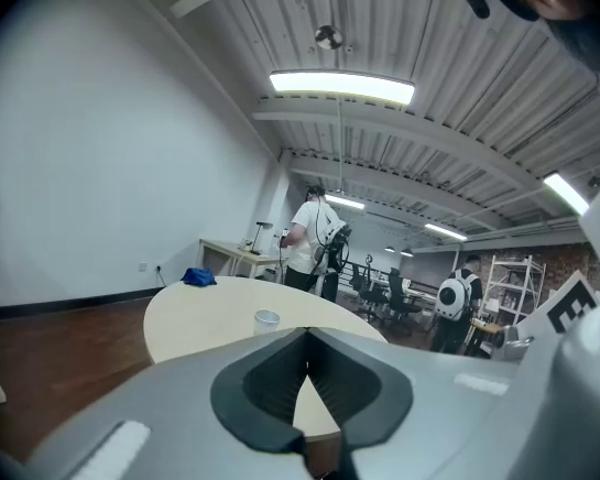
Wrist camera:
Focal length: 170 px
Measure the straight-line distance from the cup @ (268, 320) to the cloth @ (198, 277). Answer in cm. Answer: around 42 cm
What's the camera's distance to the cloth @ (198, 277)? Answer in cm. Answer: around 65 cm
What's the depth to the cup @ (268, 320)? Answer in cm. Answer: around 42 cm
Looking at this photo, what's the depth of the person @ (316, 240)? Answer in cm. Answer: around 133 cm
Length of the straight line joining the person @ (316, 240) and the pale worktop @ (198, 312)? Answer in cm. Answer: around 101 cm
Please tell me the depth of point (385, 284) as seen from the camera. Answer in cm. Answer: around 309 cm
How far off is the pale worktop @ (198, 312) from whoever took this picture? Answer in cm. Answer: around 46 cm
